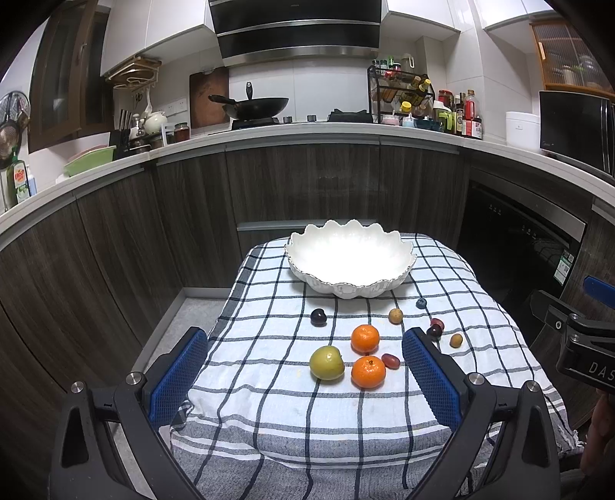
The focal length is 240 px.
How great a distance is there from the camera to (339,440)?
216 mm

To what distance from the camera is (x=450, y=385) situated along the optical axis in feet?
0.204

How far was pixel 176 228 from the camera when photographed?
986 mm

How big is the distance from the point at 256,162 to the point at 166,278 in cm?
69.5

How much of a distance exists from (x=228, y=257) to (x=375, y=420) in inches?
37.80

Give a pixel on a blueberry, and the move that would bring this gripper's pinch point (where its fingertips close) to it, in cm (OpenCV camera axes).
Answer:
(421, 303), offset (22.3, 4.4, 27.6)

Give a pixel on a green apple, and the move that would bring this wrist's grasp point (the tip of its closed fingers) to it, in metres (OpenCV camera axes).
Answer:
(327, 362), offset (0.029, 0.093, 0.151)

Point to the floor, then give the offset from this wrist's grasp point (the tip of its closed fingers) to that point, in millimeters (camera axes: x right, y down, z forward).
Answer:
(185, 319), offset (-616, 264, 950)

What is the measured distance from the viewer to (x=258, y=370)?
0.315 meters

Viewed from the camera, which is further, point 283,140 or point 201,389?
point 283,140

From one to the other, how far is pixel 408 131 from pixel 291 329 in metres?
0.791

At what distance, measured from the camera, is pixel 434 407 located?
67mm

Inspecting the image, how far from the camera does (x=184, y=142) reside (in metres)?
0.763

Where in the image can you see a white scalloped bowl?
[400,275]

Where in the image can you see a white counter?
(308, 135)

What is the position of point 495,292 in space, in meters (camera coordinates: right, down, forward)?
(0.697, 0.110, 0.650)

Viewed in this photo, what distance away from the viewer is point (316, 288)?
42.8 centimetres

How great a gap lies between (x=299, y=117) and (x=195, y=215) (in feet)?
2.712

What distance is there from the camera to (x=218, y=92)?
1.088 meters

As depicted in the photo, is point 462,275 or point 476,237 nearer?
point 462,275

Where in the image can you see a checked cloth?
(292, 415)

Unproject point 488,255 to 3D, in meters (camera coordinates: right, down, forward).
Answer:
(0.690, -0.025, 0.687)

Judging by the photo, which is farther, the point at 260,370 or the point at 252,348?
the point at 252,348
